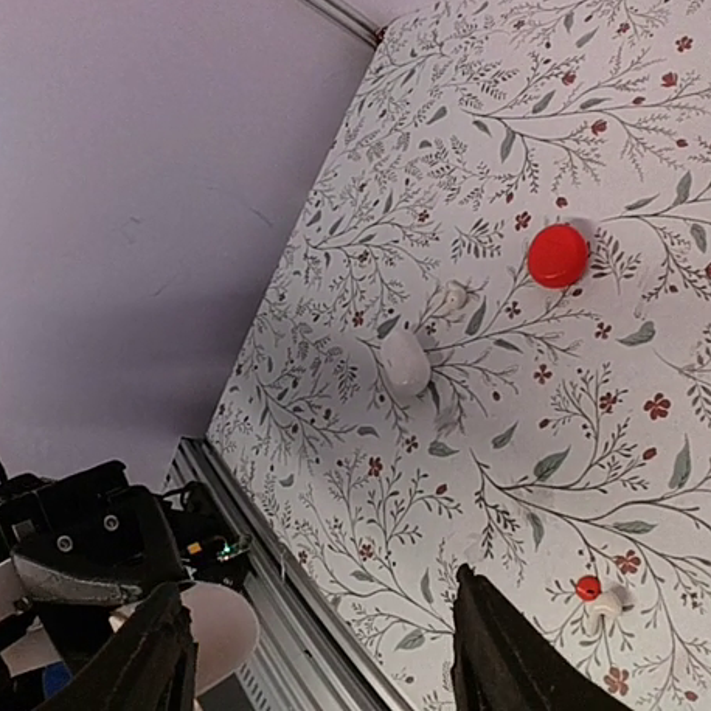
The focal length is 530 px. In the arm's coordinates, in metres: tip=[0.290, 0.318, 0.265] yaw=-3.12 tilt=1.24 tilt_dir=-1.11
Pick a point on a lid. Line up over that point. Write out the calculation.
Lid: at (558, 252)
Going straight down, the gripper lands at: (678, 579)
Gap right in the picture ≈ -0.010 m
Gap up in the picture ≈ 0.232 m
Picture right, in the arm's axes = (cos(yaw), sin(yaw)) = (cos(-3.12), sin(-3.12)) = (-1.000, -0.022)
Picture up, in the arm's axes = (-sin(yaw), cos(yaw)) = (0.022, -1.000)
Move = gap right × picture right + gap up × picture up = -0.010 × (-1.000, -0.022) + 0.232 × (0.022, -1.000) = (0.015, -0.232) m
Target = tip + move = (0.290, 0.318) + (0.015, -0.232) = (0.305, 0.086) m
Distance to move = √(0.015² + (-0.232)²) = 0.232 m
Already lined up (within 0.02 m)? 0.232 ≥ 0.02, so no
